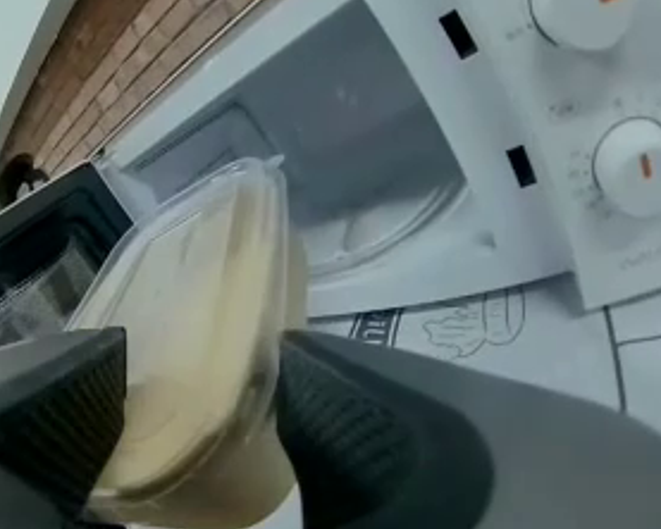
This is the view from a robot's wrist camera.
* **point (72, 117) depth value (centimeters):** 88.9
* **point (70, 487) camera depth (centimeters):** 7.3
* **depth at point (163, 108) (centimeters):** 23.9
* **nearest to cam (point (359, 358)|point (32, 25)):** point (359, 358)
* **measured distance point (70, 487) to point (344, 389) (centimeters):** 7.1
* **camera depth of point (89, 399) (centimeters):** 7.7
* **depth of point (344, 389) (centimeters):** 8.3
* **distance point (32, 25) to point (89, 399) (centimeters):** 98.8
